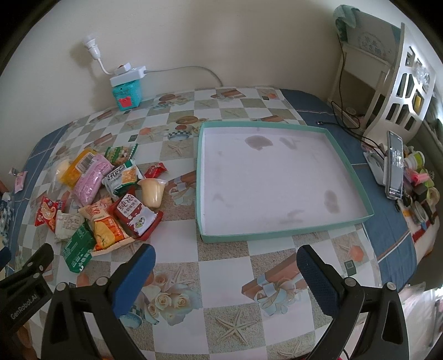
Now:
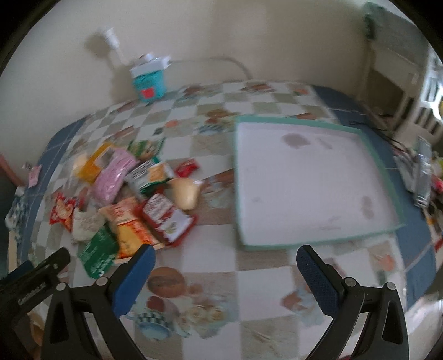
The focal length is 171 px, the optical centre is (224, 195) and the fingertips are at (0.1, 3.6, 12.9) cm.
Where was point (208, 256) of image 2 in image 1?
[172, 248]
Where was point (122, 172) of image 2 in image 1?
[99, 176]
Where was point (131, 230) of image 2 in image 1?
[106, 225]
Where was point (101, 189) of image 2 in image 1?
[81, 191]
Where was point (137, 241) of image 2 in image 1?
[110, 235]
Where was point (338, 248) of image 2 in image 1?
[299, 240]
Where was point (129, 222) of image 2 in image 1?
[105, 218]
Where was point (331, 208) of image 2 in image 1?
[291, 203]
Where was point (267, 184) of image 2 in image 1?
[227, 182]
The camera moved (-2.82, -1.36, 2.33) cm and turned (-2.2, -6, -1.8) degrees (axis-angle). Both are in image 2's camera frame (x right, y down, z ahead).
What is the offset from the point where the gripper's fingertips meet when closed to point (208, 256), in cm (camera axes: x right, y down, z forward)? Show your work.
Match in image 1: (172, 248)
Lens distortion: too large to triangulate
Depth by eye ≈ 19.7 cm
Right of the camera ≈ -2.0 cm
Down from the camera ≈ 7.5 cm
From the fingertips = (right, down, depth) − fingertips = (-2.0, 7.5, 19.7) − (0.1, 3.6, 12.9) = (-2.1, 3.9, 6.8) cm
If I closed now, would that point be between the fingertips? no
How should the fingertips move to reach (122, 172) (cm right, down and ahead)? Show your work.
Match in image 1: (99, 176)
Lens distortion: too large to triangulate
Depth by eye ≈ 24.0 cm
Right of the camera ≈ -16.5 cm
Down from the camera ≈ -3.6 cm
From the fingertips = (right, down, depth) − fingertips = (-16.5, -3.6, 24.0) − (0.1, 3.6, 12.9) = (-16.6, -7.2, 11.1) cm
If I closed now, would that point be between the fingertips? no
